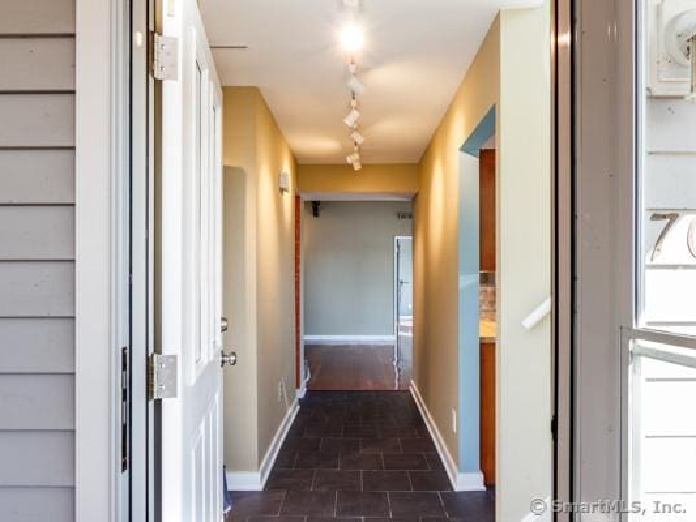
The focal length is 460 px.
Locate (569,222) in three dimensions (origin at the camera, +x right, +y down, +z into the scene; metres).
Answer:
(0.45, -0.08, 0.93)

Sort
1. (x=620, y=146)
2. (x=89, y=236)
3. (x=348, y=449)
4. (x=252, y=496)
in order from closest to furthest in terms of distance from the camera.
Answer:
1. (x=620, y=146)
2. (x=89, y=236)
3. (x=252, y=496)
4. (x=348, y=449)

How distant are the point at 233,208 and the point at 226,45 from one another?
3.07 ft

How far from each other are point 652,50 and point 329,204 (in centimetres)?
775

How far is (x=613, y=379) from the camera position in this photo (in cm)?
83

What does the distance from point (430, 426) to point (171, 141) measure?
10.9ft

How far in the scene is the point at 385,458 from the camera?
3.26 meters

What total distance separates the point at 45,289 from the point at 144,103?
460 millimetres

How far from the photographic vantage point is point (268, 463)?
3.08m

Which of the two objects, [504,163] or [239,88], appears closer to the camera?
[504,163]

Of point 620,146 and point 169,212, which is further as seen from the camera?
point 169,212

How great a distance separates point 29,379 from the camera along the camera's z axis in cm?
100

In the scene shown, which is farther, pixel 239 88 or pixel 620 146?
pixel 239 88

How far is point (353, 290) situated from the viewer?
847 cm

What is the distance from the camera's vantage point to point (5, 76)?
3.30 ft

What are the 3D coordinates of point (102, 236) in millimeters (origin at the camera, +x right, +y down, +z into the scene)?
(-515, -51, 978)

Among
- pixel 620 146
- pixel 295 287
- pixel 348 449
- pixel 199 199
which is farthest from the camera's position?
pixel 295 287

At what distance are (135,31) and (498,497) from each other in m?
2.14

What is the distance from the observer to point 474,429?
9.17 ft

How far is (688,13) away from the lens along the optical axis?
76cm

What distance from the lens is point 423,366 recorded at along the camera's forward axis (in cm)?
431

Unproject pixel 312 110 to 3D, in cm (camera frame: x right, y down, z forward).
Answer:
(-25, -108, 331)

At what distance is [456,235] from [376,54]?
1.19 m
